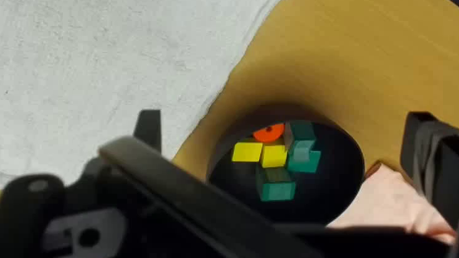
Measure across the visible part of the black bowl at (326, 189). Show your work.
Physical size ~ 16.2 cm
Opposite edges: (231, 128), (350, 202)
Size in pixels = sqrt((350 - 231)**2 + (202 - 128)**2) = 140 px
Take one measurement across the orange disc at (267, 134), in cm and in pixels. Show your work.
Physical size ~ 3.3 cm
Opposite edges: (256, 139), (284, 128)
Size in pixels = sqrt((284 - 256)**2 + (139 - 128)**2) = 30 px
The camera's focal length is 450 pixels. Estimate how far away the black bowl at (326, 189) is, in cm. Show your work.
Distance = focal length * physical size / size in pixels = 450 * 16.2 / 140 = 52.1 cm
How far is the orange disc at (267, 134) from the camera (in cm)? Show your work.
Distance = focal length * physical size / size in pixels = 450 * 3.3 / 30 = 49.5 cm
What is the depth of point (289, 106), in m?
0.506
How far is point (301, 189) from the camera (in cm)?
54.2
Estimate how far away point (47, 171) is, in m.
0.514
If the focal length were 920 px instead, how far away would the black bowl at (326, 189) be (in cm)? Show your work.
Distance = focal length * physical size / size in pixels = 920 * 16.2 / 140 = 106.5 cm
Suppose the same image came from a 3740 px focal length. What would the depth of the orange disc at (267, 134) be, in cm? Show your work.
Distance = focal length * physical size / size in pixels = 3740 * 3.3 / 30 = 411.4 cm
